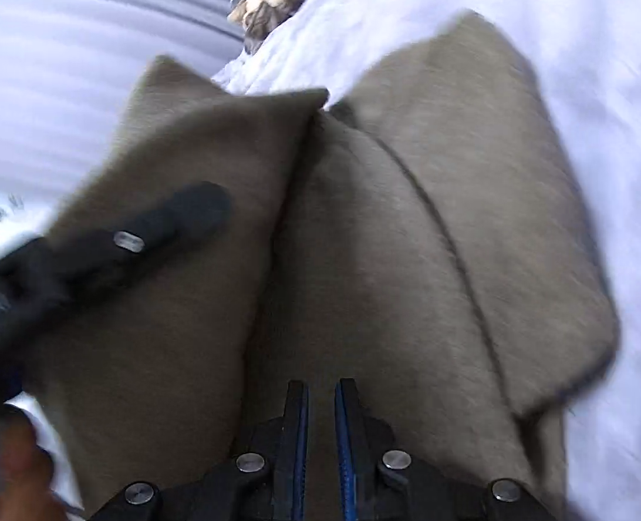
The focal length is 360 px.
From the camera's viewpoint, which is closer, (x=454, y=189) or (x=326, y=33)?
(x=454, y=189)

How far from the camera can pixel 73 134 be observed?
63.31 inches

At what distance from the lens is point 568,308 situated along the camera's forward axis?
6.6 cm

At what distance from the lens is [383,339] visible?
10.9 cm

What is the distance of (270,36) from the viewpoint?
1.632 ft

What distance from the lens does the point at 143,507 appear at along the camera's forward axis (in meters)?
0.055

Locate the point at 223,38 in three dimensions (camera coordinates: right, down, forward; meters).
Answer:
(-0.444, -1.064, 1.431)

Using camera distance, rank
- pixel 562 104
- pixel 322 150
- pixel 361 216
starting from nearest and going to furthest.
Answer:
1. pixel 562 104
2. pixel 361 216
3. pixel 322 150

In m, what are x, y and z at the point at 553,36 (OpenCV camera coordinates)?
(0.076, -0.077, 0.083)

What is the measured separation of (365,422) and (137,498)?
0.060 meters

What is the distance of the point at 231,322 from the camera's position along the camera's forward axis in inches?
4.67

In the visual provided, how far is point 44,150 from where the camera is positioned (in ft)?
5.318

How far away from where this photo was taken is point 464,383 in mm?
84

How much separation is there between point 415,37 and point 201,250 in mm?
146

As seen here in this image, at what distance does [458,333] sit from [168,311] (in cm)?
8.7

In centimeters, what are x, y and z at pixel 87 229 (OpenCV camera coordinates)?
(-7.2, -1.1, 9.4)

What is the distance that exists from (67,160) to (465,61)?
2311 mm

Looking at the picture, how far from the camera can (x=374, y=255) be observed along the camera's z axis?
123mm

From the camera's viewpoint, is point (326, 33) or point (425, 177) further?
point (326, 33)

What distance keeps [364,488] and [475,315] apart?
2.09 inches

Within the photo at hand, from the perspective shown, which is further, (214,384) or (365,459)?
(214,384)

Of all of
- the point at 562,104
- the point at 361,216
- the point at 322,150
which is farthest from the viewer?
the point at 322,150

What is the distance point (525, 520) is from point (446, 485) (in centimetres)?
1.9
